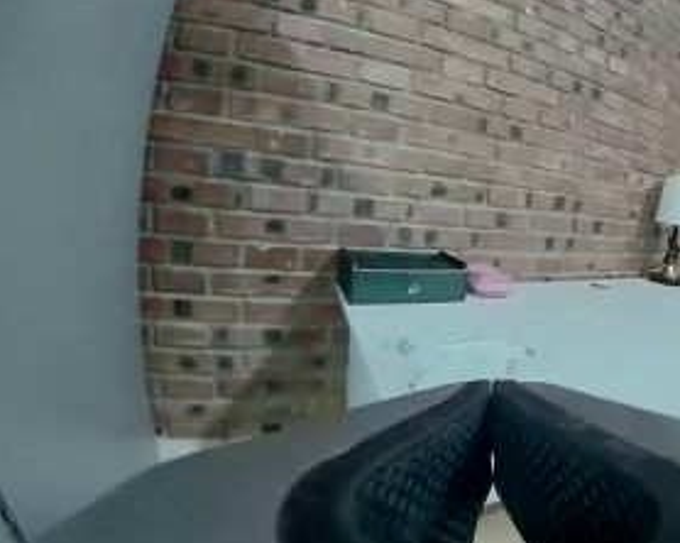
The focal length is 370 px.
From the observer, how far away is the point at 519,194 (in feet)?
2.979

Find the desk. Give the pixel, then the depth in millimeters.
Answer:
(558, 326), 655 millimeters

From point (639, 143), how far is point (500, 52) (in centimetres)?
66.2

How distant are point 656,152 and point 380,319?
3.952 ft

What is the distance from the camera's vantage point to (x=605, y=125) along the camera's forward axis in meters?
0.894

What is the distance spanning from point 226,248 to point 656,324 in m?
0.981

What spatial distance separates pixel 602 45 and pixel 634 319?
88.4cm

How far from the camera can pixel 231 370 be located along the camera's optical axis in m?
0.909

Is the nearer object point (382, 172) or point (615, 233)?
point (382, 172)

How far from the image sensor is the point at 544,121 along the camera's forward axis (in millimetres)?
860

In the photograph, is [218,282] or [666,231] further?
[666,231]

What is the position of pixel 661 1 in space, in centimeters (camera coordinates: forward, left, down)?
(78.8, -113.2, -103.2)

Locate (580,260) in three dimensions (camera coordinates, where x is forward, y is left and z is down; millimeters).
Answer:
(1006, -750, -13)

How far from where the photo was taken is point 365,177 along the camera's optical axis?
0.836 m

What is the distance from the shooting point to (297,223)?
843 millimetres

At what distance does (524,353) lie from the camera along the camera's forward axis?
46.6 cm

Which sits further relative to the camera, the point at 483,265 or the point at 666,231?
the point at 666,231

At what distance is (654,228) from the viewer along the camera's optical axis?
3.425 feet
